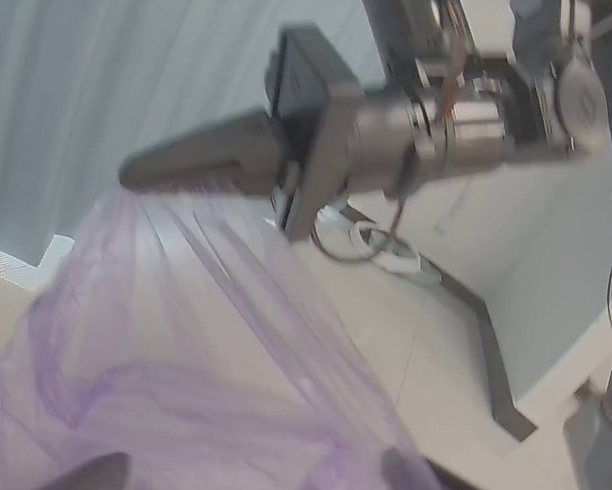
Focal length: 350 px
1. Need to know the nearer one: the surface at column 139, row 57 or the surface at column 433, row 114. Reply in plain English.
The surface at column 433, row 114, by the look of it.
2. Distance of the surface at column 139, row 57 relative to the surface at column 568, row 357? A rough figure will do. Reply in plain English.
That's roughly 1362 mm.
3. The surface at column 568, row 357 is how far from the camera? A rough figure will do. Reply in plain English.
Estimated at 934 mm.
